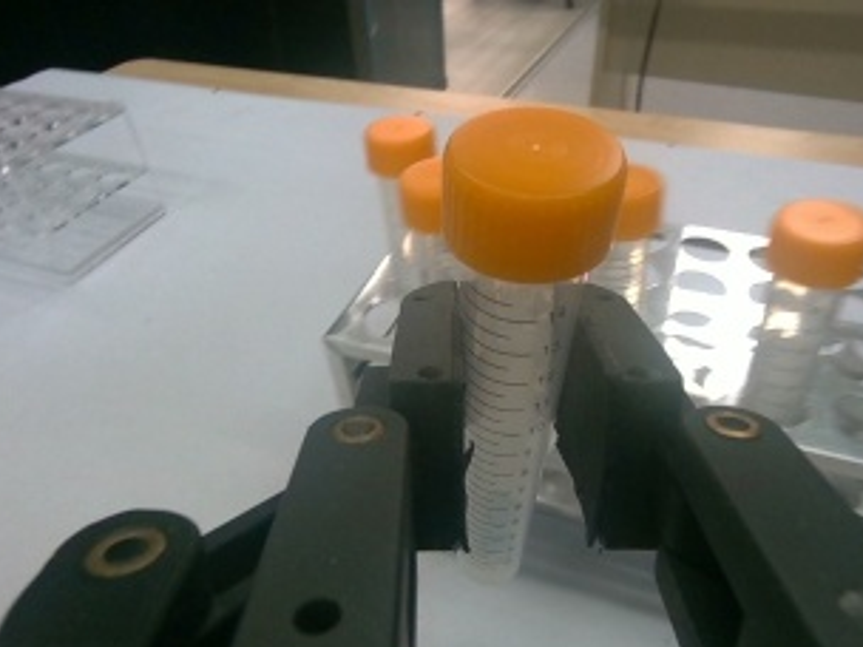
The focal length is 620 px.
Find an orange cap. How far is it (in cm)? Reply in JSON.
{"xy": [535, 163], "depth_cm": 5.9}
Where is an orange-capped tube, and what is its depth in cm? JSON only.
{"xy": [821, 231], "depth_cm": 12.9}
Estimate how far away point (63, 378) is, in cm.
28.9
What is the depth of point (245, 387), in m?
0.282
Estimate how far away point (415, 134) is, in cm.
17.7
